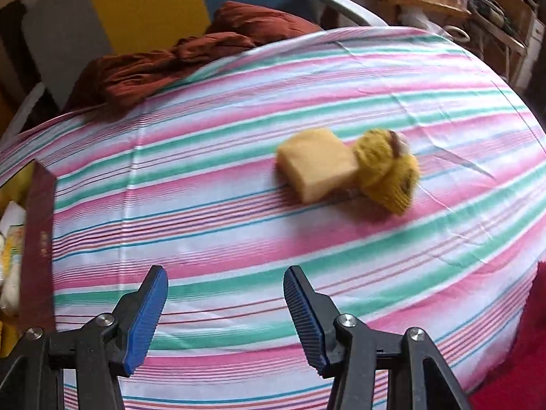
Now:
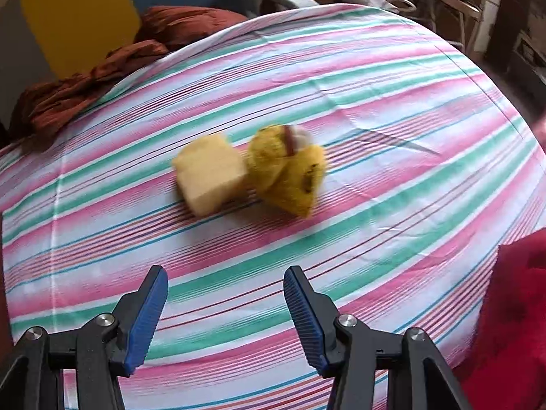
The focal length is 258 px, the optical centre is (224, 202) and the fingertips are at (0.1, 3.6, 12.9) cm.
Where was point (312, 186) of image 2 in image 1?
[409, 189]
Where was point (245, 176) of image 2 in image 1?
[356, 170]
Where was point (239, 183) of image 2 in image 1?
[350, 176]
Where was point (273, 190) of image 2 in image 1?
[378, 187]
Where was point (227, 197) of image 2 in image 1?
[336, 188]
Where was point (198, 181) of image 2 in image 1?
[313, 168]
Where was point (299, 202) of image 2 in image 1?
[399, 201]
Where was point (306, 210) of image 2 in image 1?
[403, 209]
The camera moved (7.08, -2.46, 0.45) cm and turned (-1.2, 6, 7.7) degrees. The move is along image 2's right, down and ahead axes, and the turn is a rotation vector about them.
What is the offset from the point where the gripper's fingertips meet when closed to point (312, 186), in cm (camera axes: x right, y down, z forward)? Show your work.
In image 1: (409, 189)
Lens distortion: too large to triangulate
Depth ≈ 19.0 cm
Right of the camera ≈ 6.7 cm
Down from the camera ≈ -1.2 cm
From the fingertips = (right, down, depth) - fingertips = (6.7, -1.2, 19.0) - (0.1, 3.6, 12.9) = (6.6, -4.8, 6.1) cm
Between the fingers? no
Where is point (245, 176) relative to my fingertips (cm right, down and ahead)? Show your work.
In image 1: (356, 170)
Lens distortion: too large to triangulate
Depth ≈ 20.2 cm
Right of the camera = (x - centre x) * depth / focal length = (245 - 224) * 20.2 / 258 = 1.6 cm
Down from the camera = (y - centre y) * depth / focal length = (176 - 202) * 20.2 / 258 = -2.0 cm
From the fingertips = (right, down, depth) - fingertips = (1.6, -2.0, 20.2) - (0.1, 3.6, 12.9) = (1.5, -5.6, 7.3) cm
Between the fingers? no
